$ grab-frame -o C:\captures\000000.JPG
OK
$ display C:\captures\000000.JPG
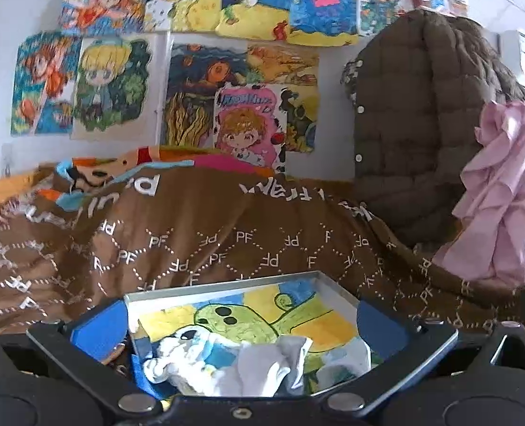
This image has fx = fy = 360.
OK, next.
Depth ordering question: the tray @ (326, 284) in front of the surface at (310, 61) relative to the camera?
yes
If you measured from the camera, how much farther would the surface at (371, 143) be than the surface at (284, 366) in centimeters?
about 56.6 centimeters
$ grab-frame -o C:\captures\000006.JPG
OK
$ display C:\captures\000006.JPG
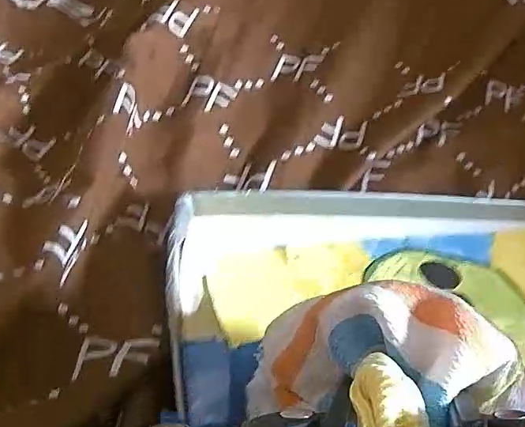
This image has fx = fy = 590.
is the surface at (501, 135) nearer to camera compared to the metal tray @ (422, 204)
no
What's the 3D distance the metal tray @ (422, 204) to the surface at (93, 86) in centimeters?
about 24.8 centimeters
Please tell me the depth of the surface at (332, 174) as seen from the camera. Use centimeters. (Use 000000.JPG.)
about 126.9 centimeters
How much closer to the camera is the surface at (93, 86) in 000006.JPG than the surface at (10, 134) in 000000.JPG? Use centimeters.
59.3 centimeters
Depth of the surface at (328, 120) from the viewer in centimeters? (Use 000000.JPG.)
about 123.4 centimeters
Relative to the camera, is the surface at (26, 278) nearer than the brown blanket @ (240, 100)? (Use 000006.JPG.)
yes
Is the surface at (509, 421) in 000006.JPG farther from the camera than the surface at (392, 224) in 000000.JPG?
no
